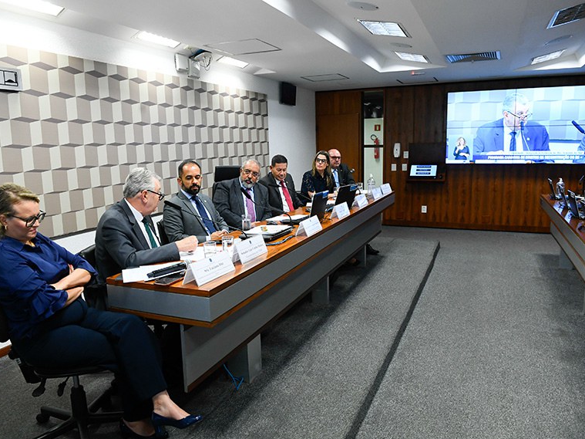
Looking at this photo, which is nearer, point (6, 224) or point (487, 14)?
point (6, 224)

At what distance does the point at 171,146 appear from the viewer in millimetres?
4585

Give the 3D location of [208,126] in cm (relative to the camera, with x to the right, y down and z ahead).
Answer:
(-95, -105, 515)

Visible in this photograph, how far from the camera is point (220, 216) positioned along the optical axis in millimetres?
3779

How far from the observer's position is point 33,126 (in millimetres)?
3240

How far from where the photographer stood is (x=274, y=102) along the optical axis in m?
6.62

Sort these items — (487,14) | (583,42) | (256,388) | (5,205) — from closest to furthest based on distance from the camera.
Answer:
(5,205), (256,388), (487,14), (583,42)

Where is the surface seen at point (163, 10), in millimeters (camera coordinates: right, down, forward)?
(-912, -1472, 3198)

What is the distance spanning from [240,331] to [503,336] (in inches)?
77.9

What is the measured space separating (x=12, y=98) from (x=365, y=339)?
2.92 metres

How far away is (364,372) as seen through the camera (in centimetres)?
265

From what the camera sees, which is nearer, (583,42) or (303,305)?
(303,305)

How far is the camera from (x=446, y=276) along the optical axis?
4.73 metres

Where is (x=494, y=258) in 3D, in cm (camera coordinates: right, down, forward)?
(245, 47, 553)

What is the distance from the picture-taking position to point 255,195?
4.14m

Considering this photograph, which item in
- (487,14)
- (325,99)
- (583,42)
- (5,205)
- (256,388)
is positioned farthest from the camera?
(325,99)

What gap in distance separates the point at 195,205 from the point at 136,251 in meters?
0.95

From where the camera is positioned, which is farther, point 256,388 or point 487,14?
point 487,14

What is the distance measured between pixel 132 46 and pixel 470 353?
3.73 m

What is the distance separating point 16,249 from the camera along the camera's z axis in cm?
189

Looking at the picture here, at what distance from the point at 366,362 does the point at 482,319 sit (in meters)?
1.31

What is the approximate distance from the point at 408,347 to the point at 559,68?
4.94 meters

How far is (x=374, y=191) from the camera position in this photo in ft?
16.8
